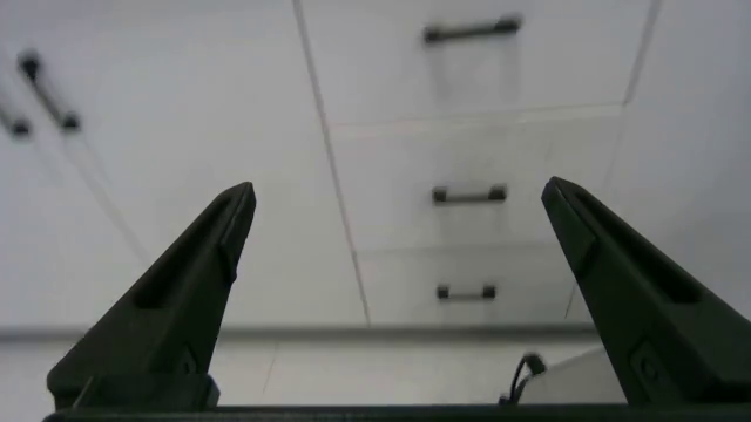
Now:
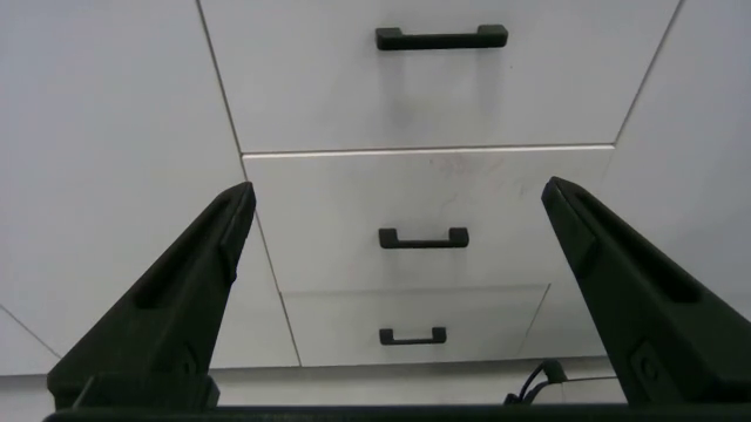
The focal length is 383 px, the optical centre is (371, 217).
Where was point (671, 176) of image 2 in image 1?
[682, 128]
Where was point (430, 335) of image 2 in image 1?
[480, 292]
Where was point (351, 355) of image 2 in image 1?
[413, 313]
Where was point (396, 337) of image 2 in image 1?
[451, 291]
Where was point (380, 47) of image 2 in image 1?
[427, 39]
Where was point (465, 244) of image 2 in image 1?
[504, 199]
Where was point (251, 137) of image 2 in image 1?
[335, 117]
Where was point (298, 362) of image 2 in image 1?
[366, 320]
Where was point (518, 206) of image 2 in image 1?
[547, 163]
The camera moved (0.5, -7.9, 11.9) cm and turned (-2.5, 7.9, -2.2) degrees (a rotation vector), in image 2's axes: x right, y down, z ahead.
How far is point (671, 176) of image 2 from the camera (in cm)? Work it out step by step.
In image 1: (682, 128)
Lens distortion: too large to triangulate
Estimated depth ≈ 42.3 cm
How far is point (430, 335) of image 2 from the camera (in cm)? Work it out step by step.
In image 1: (480, 292)
Lens distortion: small
Without the rotation = (480, 292) rotated by (2.5, -7.9, 2.2) degrees = (422, 276)
Parallax in y = 276 − 335 = -59 px
Pixels from centre = 276 − 217 = 59 px
Depth = (focal length × move down − pixels from centre × move ahead) ÷ parallax = (383 × (-7.9) − 59 × 11.9) ÷ (-59) = (-3025.7 − 702.1) ÷ (-59) = -3727.8 ÷ (-59) = 63.2 cm
